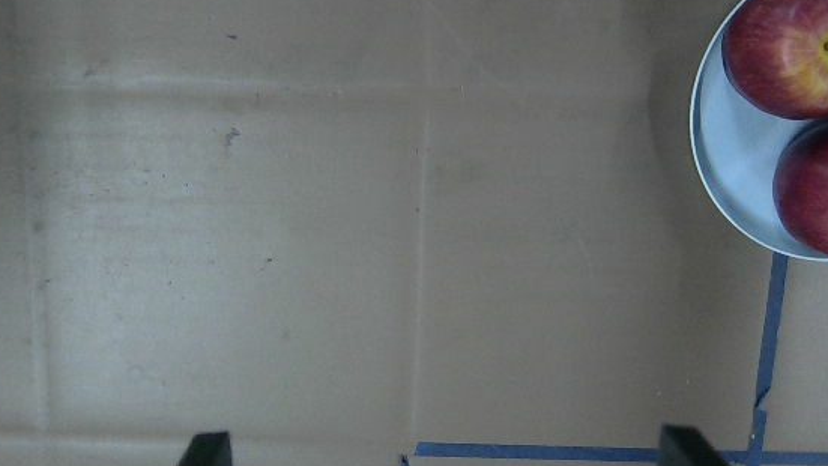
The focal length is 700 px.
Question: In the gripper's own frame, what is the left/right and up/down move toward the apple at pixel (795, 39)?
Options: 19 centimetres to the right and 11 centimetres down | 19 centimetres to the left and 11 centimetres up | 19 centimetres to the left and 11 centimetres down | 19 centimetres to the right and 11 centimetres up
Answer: 19 centimetres to the right and 11 centimetres up

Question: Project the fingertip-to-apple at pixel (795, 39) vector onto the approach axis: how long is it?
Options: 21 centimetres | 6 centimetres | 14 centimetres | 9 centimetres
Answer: 21 centimetres

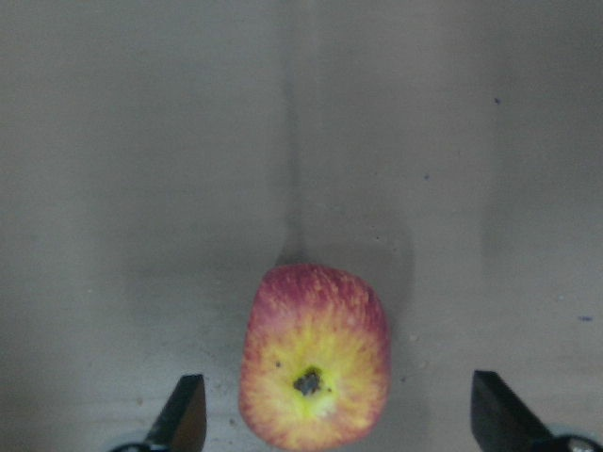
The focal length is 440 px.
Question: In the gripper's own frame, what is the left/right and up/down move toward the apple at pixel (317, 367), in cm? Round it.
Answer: 1 centimetre to the left and 1 centimetre up.

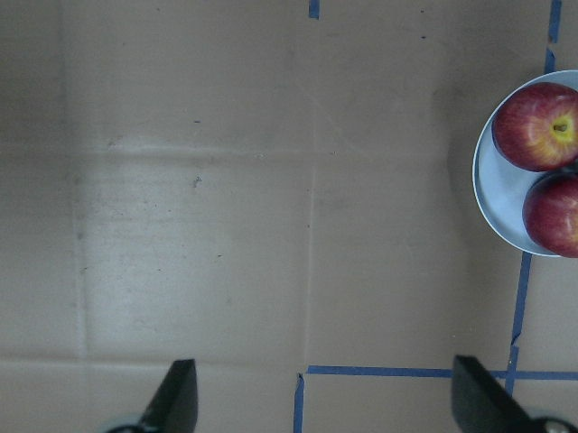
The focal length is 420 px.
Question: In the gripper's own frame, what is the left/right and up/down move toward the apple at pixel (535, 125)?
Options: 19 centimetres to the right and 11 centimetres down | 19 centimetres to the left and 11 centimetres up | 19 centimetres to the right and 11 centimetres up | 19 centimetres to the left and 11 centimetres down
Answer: 19 centimetres to the right and 11 centimetres up

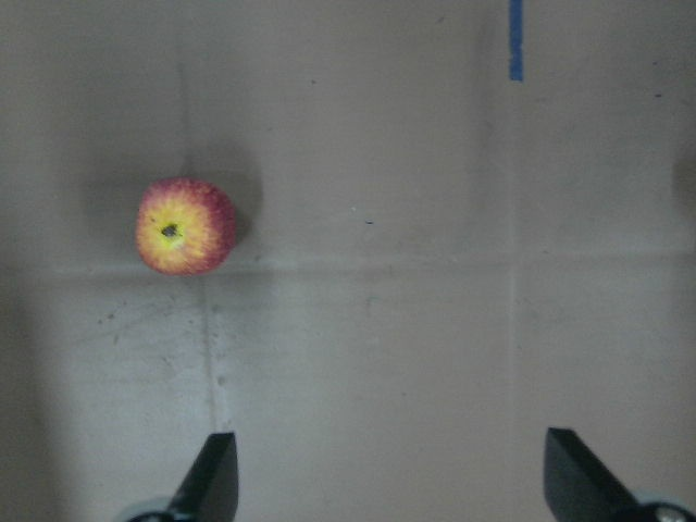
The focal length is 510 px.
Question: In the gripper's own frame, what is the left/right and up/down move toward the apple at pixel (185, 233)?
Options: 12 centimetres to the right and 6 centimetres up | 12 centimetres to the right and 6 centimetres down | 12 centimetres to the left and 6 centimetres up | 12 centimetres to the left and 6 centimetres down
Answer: 12 centimetres to the left and 6 centimetres up

